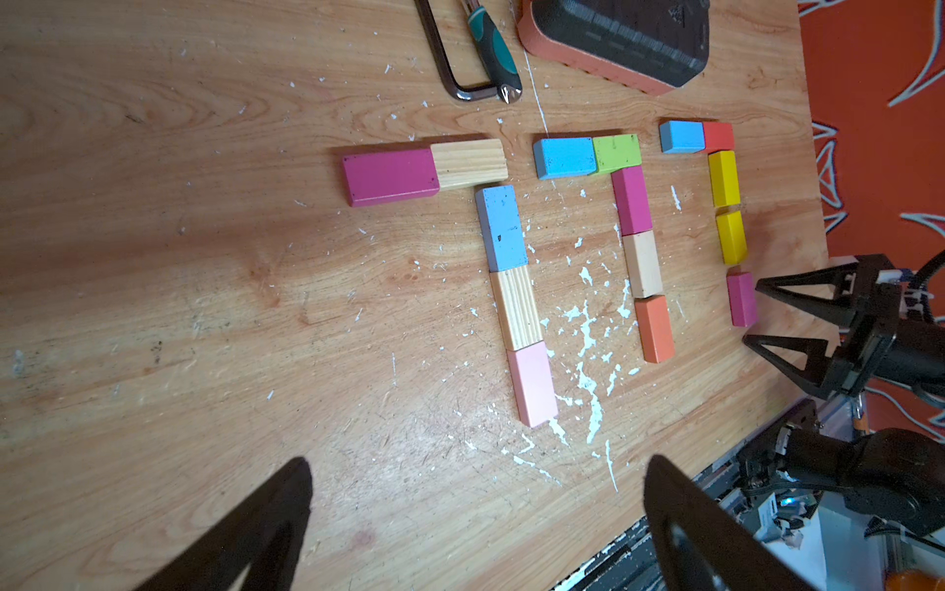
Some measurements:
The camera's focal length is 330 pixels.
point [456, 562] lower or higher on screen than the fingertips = lower
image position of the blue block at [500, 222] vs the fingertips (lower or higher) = higher
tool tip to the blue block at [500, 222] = 18.8 centimetres
